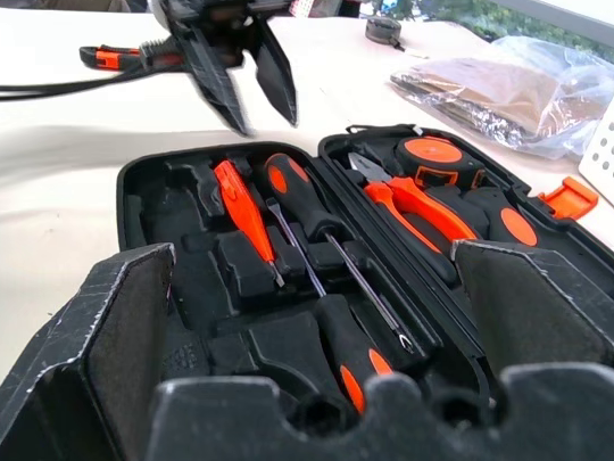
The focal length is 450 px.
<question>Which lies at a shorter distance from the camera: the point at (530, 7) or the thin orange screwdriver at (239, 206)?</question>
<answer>Pretty sure it's the thin orange screwdriver at (239, 206).</answer>
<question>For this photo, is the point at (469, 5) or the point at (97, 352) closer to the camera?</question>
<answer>The point at (97, 352) is in front.</answer>
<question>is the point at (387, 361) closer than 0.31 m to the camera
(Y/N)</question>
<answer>Y.</answer>
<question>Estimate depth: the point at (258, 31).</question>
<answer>The point at (258, 31) sits about 0.312 m away.</answer>
